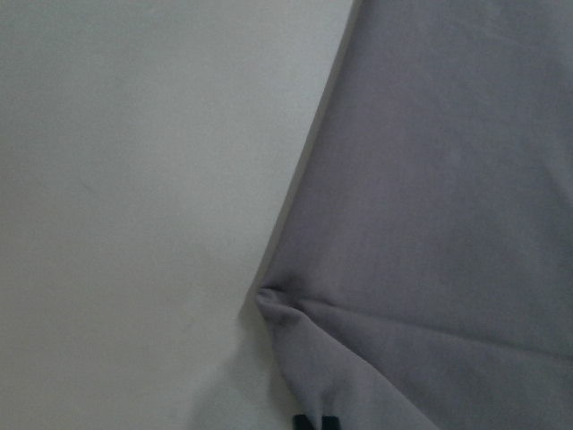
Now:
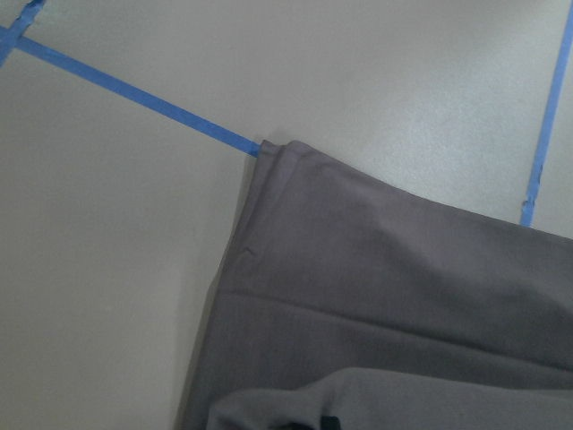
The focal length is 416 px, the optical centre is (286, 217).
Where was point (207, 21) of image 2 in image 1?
out of view
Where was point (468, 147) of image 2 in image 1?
out of view
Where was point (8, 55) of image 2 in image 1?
out of view
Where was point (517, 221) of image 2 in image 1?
out of view
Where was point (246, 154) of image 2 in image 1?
out of view
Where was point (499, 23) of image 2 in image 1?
out of view
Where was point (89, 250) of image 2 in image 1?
out of view
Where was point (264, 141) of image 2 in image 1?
out of view
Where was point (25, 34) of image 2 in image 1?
out of view
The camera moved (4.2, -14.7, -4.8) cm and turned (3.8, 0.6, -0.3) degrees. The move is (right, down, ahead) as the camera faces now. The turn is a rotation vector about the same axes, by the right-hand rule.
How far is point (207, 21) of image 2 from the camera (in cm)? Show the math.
Same point in image 1: out of view, so can't triangulate
Depth: about 31.3 cm
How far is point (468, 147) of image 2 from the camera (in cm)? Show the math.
Same point in image 1: out of view, so can't triangulate
Depth: about 33.5 cm
